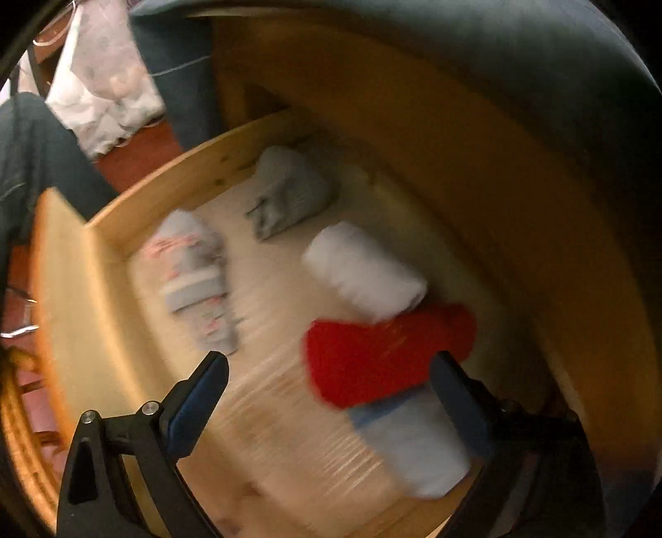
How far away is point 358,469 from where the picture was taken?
16.9cm

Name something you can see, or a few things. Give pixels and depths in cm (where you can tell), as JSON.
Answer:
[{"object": "red roll", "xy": [385, 356], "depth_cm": 16.3}, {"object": "pale blue roll", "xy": [418, 443], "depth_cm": 14.6}, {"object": "patterned roll", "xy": [195, 273], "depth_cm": 17.8}, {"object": "white roll", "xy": [364, 273], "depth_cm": 18.0}, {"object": "grey roll", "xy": [290, 190], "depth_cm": 22.2}, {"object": "open drawer", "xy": [79, 289]}]

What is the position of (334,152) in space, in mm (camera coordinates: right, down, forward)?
(8, -154, 277)

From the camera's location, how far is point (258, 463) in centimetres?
16.8

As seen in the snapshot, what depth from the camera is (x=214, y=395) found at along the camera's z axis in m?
0.09

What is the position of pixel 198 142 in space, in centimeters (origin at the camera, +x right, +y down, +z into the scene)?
(-14.5, -15.5, 22.8)

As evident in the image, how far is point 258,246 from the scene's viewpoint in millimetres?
235

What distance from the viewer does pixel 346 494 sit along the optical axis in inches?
6.30

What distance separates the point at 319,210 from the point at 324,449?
21.6cm

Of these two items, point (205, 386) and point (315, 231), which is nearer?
point (205, 386)

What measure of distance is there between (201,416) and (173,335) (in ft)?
0.50

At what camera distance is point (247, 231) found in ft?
0.78

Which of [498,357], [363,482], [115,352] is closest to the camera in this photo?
[115,352]

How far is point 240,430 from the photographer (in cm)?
17.7

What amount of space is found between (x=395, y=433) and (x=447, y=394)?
0.09m

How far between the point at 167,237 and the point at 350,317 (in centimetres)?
16.6

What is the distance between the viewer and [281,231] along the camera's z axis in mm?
242

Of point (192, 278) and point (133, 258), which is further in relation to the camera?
point (133, 258)
